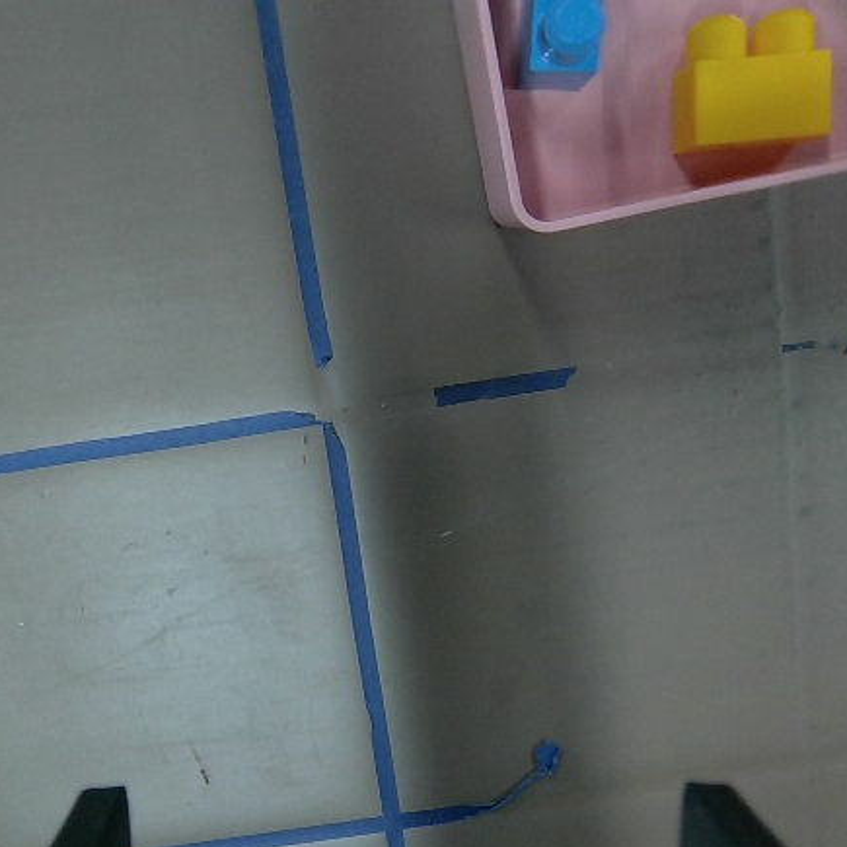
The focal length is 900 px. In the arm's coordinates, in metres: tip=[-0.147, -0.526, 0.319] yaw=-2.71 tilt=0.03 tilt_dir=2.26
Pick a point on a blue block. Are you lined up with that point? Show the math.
Blue block: pixel (565, 30)
Where the gripper would land: (363, 493)
Error right in the image ~ 0.088 m
Error up in the image ~ 0.210 m
Image right, in the arm's axes = (cos(yaw), sin(yaw)) = (cos(-2.71), sin(-2.71)) = (-0.908, -0.418)
Image up, in the arm's axes = (-sin(yaw), cos(yaw)) = (0.418, -0.908)
Move = error right * image right + error up * image up = 0.088 * (-0.908, -0.418) + 0.210 * (0.418, -0.908) = (0.008, -0.227) m
Goal = tip + move = (-0.147, -0.526) + (0.008, -0.227) = (-0.139, -0.753) m
Length of the move = sqrt(0.008**2 + (-0.227)**2) = 0.227 m
Lined up (within 0.02 m)? 0.227 >= 0.02, so no
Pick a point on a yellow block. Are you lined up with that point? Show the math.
Yellow block: pixel (735, 98)
Where the gripper would land: (363, 493)
Error right in the image ~ 0.173 m
Error up in the image ~ 0.188 m
Image right, in the arm's axes = (cos(yaw), sin(yaw)) = (cos(-2.71), sin(-2.71)) = (-0.908, -0.418)
Image up, in the arm's axes = (-sin(yaw), cos(yaw)) = (0.418, -0.908)
Move = error right * image right + error up * image up = 0.173 * (-0.908, -0.418) + 0.188 * (0.418, -0.908) = (-0.079, -0.243) m
Goal = tip + move = (-0.147, -0.526) + (-0.079, -0.243) = (-0.226, -0.769) m
Length of the move = sqrt((-0.079)**2 + (-0.243)**2) = 0.256 m
Lined up (within 0.02 m)? 0.256 >= 0.02, so no
